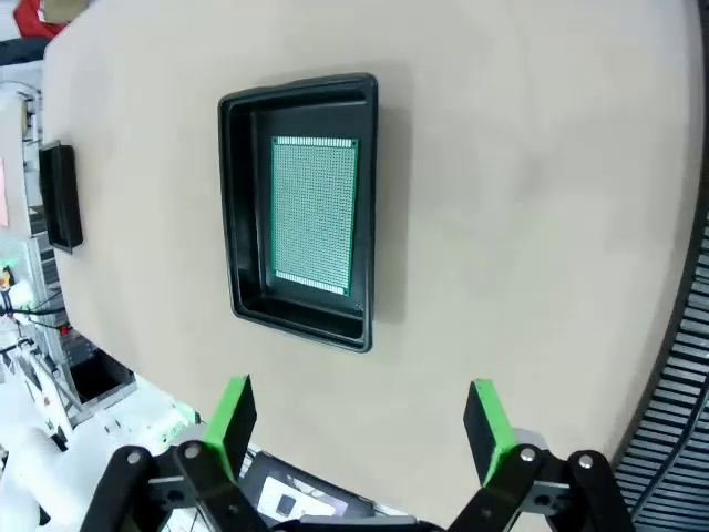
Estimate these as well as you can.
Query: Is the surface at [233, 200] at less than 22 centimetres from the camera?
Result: No.
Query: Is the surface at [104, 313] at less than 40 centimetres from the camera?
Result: No.
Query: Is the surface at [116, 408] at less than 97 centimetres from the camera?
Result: Yes.
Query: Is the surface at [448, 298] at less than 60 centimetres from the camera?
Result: Yes.
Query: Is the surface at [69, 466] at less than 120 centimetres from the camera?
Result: Yes.
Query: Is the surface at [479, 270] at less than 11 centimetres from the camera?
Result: No.
